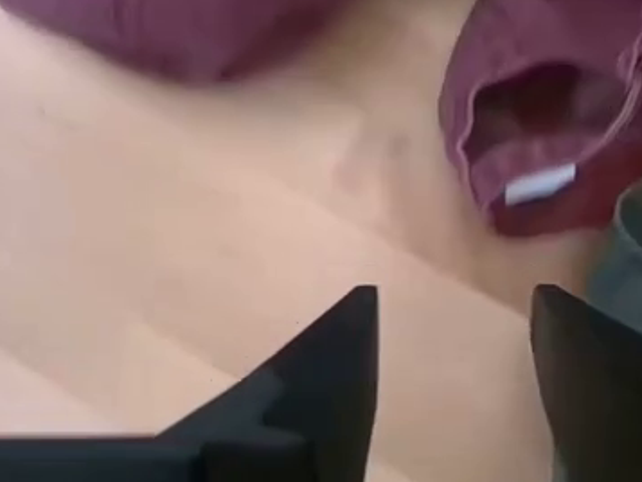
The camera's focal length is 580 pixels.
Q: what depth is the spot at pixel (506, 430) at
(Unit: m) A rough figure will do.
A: It's about 0.27 m away.
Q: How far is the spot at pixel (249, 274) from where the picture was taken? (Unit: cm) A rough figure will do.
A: The depth is 30 cm.
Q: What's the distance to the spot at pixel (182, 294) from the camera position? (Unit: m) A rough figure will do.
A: 0.31 m, roughly.
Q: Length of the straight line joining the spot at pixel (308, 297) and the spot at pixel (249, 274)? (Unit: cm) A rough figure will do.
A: Somewhere around 3 cm.
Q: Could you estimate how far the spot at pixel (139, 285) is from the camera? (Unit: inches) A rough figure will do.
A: The camera is 12 in from the spot at pixel (139, 285).
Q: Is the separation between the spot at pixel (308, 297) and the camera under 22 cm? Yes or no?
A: no
